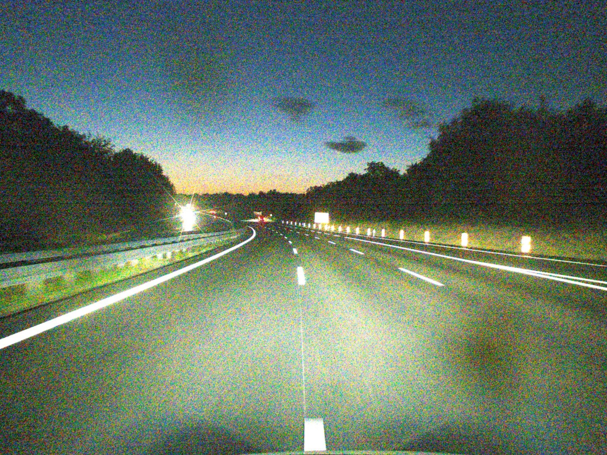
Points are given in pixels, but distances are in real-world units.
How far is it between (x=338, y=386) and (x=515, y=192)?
38.1 metres

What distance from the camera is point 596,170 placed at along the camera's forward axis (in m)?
37.6

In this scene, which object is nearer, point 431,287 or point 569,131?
point 431,287

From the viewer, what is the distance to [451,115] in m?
62.1

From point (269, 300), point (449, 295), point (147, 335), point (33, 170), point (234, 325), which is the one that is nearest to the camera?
point (147, 335)

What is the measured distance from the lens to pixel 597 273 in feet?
65.4

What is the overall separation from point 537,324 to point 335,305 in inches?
153

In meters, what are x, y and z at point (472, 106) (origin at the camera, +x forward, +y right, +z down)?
(60.19, 16.83, -11.45)

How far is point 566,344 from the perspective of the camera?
8.14 m

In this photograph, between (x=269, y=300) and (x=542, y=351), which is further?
(x=269, y=300)

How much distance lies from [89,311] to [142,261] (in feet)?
35.5

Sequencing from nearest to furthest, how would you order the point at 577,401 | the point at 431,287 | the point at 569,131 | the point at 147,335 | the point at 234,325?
the point at 577,401
the point at 147,335
the point at 234,325
the point at 431,287
the point at 569,131

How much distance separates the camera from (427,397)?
18.3 feet

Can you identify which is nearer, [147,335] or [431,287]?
[147,335]

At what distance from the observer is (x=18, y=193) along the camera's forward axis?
223 ft

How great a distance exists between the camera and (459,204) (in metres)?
59.9

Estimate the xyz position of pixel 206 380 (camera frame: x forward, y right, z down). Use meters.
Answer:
(6.18, -0.97, 1.45)

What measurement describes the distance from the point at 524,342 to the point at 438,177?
187ft

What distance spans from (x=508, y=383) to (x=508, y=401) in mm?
603

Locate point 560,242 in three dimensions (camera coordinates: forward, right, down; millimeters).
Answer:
(37566, 16026, 868)

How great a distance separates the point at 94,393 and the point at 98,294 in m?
8.44

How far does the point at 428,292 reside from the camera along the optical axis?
14.3 metres

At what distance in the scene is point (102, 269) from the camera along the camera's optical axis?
17.6 meters
